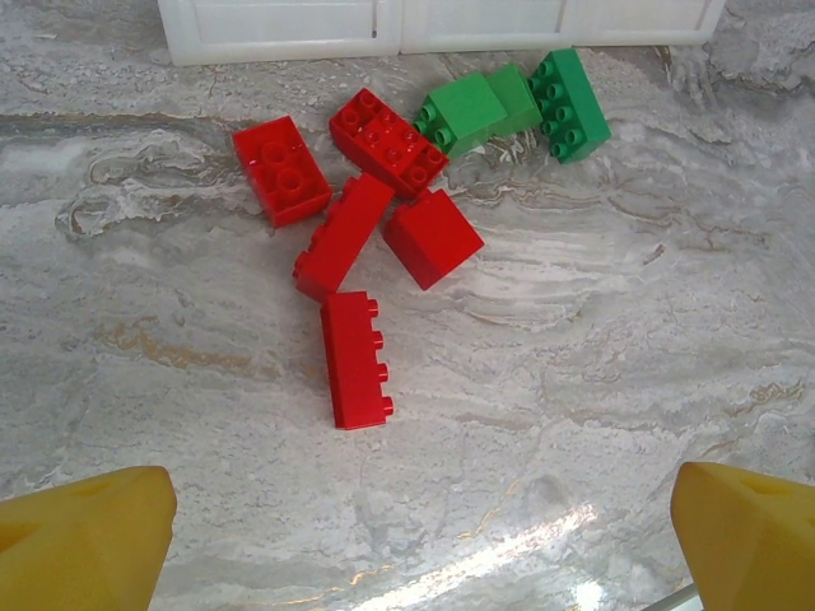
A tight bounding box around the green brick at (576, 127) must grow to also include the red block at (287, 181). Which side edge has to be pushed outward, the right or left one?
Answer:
Left
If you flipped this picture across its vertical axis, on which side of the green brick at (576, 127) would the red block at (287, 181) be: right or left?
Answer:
Right
